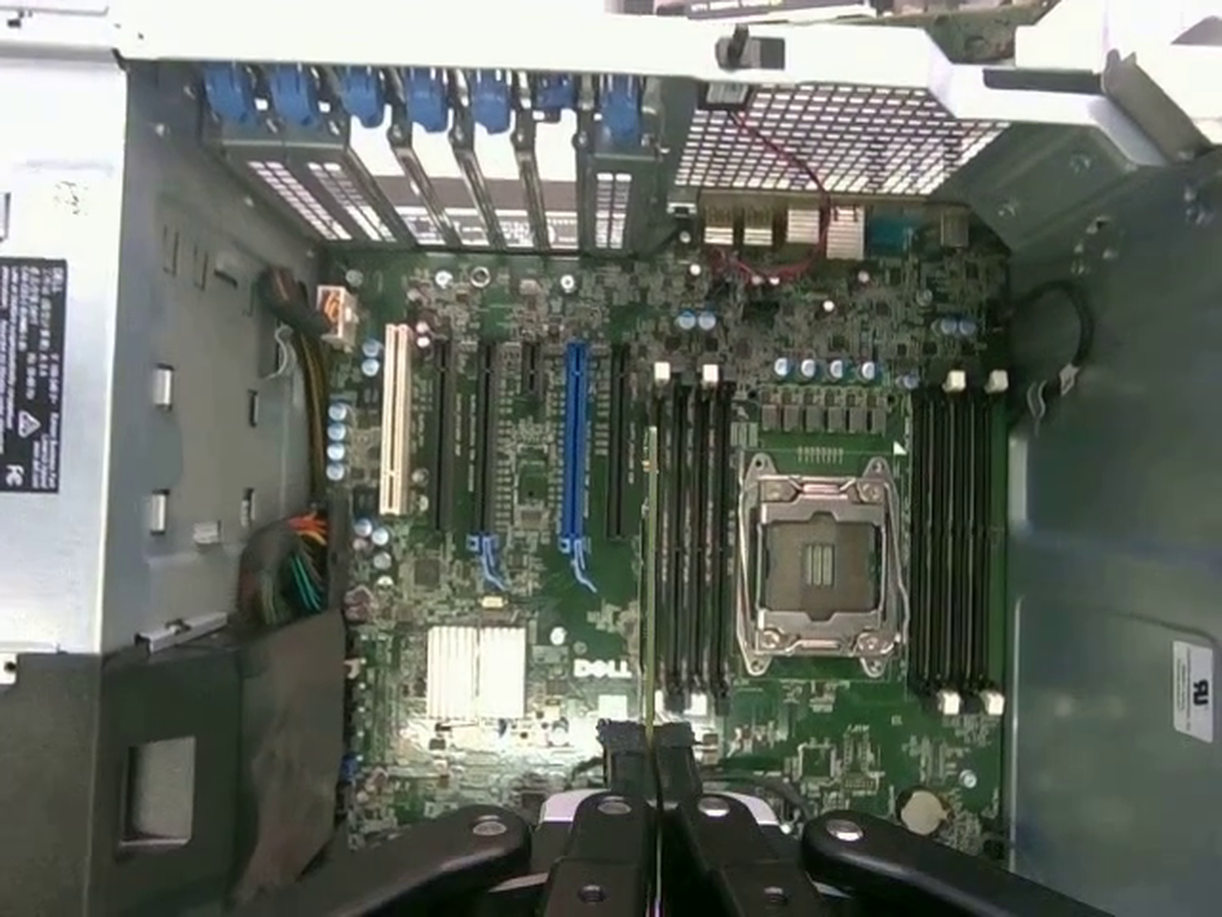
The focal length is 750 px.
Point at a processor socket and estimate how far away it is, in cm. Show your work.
Position in the image: (821, 583)
Endpoints: (821, 476), (821, 654)
Span in pixels = 654 − 476 = 178 px
Real span ≈ 8.2 cm
Distance = focal length × real span / span in pixels = 750 × 8.2 / 178 = 34.6 cm
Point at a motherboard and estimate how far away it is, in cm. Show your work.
Position in the image: (690, 482)
Endpoints: (353, 530), (1001, 533)
Span in pixels = √((1001 − 353)² + (533 − 530)²) = 648 px
Real span ≈ 30.3 cm
Distance = focal length × real span / span in pixels = 750 × 30.3 / 648 = 35.1 cm
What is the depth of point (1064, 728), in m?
0.31
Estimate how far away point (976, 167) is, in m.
0.29
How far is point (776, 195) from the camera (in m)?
0.32
